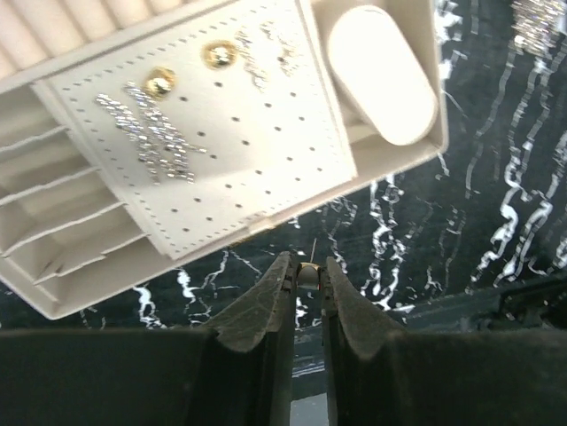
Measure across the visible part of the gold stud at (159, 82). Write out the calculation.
Physical size ≈ 1.3 cm
Opposite edges: (151, 96), (169, 69)
Apparent size = √((169 − 151)² + (96 − 69)²) = 32 px
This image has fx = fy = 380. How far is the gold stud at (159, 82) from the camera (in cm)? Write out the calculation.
Distance from the camera = focal length × physical size / apparent size = 380 × 1.3 / 32 = 15.4 cm
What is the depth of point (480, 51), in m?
0.273
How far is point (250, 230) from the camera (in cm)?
19.4
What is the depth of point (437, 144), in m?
0.202
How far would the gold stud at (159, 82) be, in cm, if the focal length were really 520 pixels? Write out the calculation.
Distance from the camera = focal length × physical size / apparent size = 520 × 1.3 / 32 = 21.1 cm
